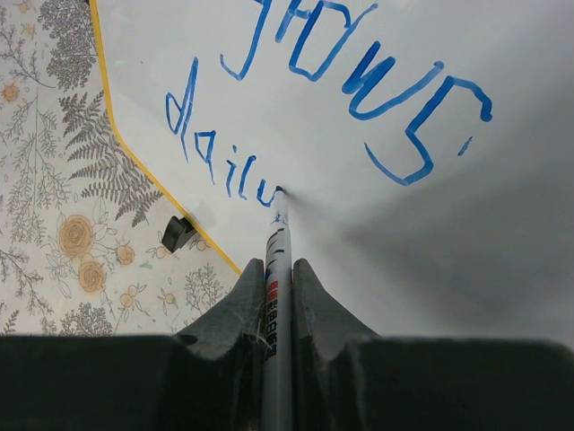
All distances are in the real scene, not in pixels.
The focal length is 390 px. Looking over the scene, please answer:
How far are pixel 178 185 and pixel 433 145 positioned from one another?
0.198m

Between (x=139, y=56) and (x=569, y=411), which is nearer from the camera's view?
(x=569, y=411)

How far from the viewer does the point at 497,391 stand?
3.0 cm

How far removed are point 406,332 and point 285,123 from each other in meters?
0.111

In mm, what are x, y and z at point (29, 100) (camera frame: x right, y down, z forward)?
(-259, -116, 384)

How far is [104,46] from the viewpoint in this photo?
0.811 ft

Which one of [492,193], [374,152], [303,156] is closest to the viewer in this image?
[492,193]

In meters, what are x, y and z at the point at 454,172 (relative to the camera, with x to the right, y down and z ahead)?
(0.054, -0.014, 0.126)

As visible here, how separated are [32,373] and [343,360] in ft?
0.083

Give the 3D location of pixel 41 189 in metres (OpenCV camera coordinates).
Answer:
(-0.235, -0.025, 0.366)

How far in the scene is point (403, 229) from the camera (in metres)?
0.153

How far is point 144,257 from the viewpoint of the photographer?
0.330 m

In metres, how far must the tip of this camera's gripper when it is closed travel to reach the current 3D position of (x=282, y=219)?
0.021

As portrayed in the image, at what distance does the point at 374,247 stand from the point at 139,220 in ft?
0.771

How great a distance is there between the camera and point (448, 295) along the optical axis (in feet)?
0.505

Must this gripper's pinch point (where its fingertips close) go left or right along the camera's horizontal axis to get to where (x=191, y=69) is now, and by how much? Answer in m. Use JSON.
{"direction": "left", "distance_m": 0.046}

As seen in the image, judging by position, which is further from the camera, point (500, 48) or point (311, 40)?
point (311, 40)

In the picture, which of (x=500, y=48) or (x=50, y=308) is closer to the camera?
(x=500, y=48)

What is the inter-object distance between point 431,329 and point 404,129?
0.298 ft

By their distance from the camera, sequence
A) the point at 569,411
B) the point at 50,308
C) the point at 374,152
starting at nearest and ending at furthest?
1. the point at 569,411
2. the point at 374,152
3. the point at 50,308

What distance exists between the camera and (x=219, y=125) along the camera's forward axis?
0.204 metres

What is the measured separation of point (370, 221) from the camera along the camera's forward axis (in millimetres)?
162

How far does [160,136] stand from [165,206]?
0.281ft

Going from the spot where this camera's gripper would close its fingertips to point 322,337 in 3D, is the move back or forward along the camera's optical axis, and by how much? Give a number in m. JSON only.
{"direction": "back", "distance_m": 0.074}

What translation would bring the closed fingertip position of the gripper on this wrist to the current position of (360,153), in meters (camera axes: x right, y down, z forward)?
(0.031, -0.044, 0.000)

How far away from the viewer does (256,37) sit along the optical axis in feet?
0.512

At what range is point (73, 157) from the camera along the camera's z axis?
0.361 meters
